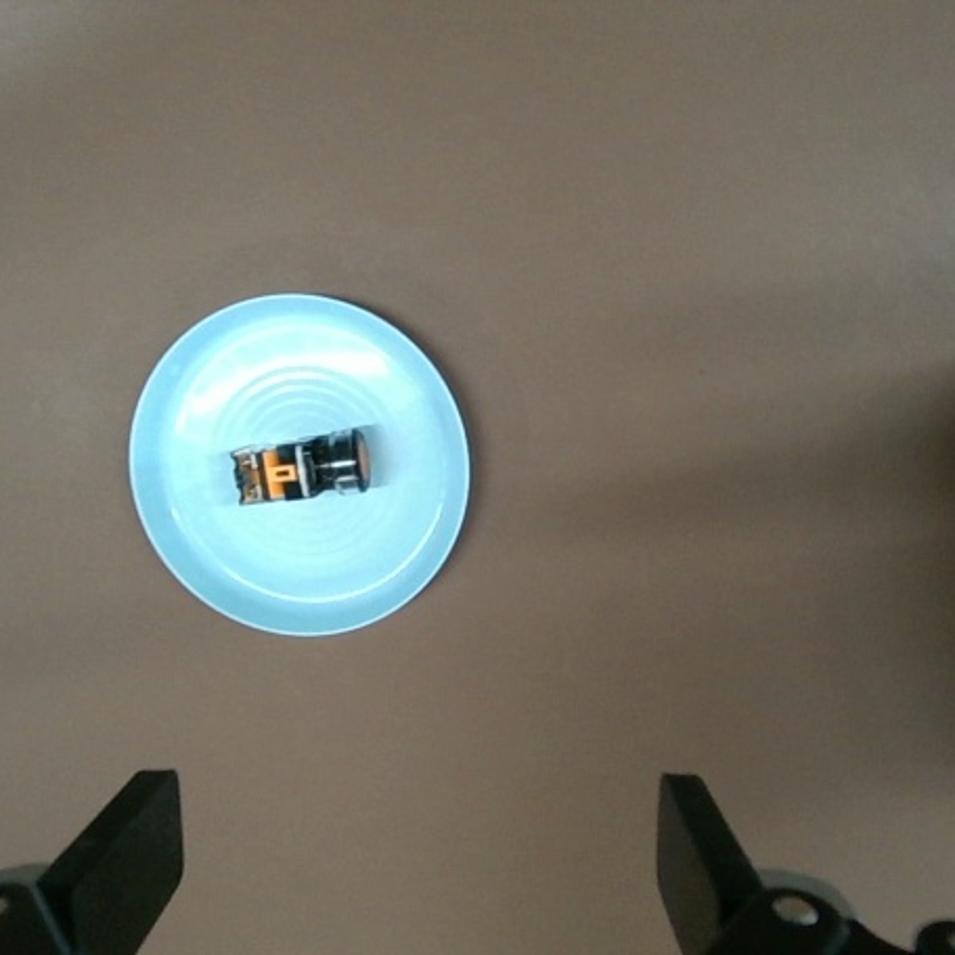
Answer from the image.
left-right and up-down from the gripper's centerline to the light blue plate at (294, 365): 86 mm left, then 116 mm up
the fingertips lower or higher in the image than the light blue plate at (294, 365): lower
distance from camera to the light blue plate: 437 mm
